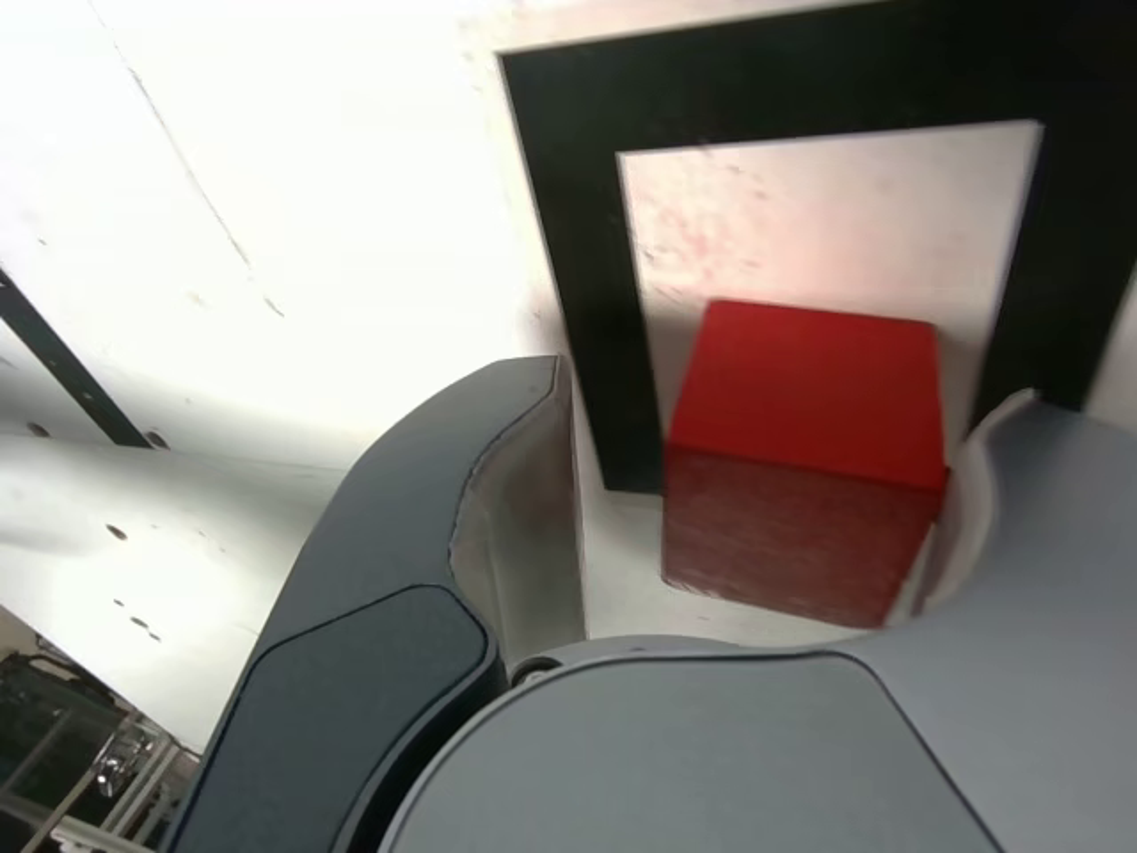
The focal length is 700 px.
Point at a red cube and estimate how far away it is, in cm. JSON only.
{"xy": [807, 471], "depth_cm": 10.1}
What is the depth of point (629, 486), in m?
0.179
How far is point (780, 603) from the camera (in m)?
0.122
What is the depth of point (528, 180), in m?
0.127
